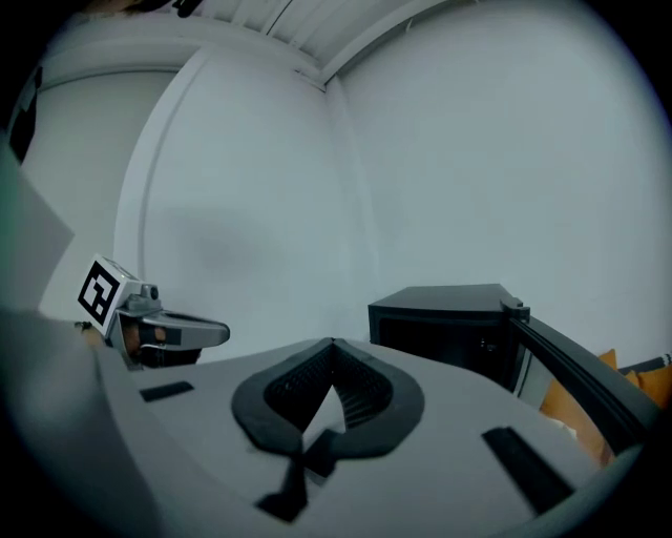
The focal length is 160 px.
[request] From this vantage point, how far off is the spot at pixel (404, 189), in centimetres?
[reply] 67.7 centimetres.
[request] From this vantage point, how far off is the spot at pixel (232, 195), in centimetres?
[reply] 51.6 centimetres.
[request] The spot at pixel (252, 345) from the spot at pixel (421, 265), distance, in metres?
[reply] 0.761 metres.
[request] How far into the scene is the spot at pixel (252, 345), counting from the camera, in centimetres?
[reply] 51.4 centimetres.
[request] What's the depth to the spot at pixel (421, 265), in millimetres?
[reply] 652 millimetres.
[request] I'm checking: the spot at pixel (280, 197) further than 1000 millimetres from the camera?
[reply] No.
